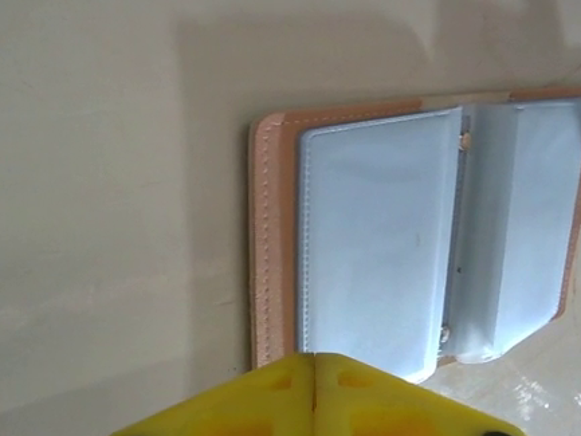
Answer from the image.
<question>Say which is more distant from the camera: the point at (x=346, y=154) or the point at (x=387, y=287).</question>
<answer>The point at (x=387, y=287)</answer>
<question>I'm wondering how far the card holder seen at (x=427, y=239) is from the point at (x=435, y=384).</question>
<answer>Around 7.5 centimetres</answer>
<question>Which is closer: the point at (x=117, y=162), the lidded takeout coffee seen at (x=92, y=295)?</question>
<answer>I can't tell, because I don't see any lidded takeout coffee.</answer>
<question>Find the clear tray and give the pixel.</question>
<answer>I can't spot any clear tray.</answer>
<question>How far off is the point at (x=28, y=411) from whoever took this picture?</question>
<answer>Around 12.5 centimetres</answer>
